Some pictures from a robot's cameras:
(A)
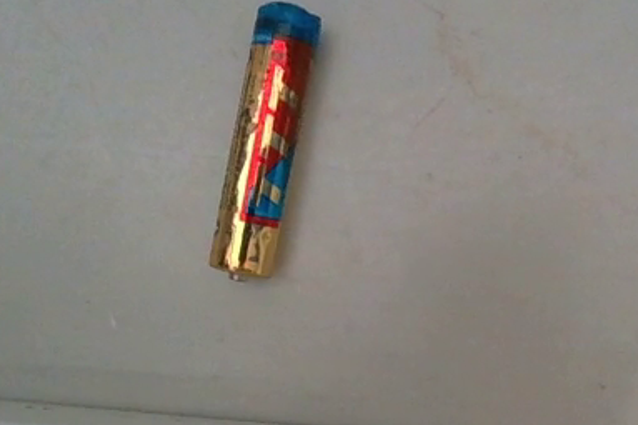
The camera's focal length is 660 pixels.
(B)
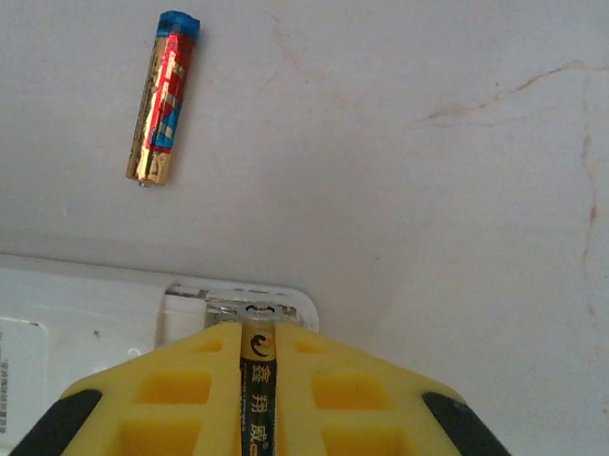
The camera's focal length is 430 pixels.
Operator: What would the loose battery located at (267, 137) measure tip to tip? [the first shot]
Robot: 42 millimetres.
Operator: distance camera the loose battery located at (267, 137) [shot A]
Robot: 99 millimetres.
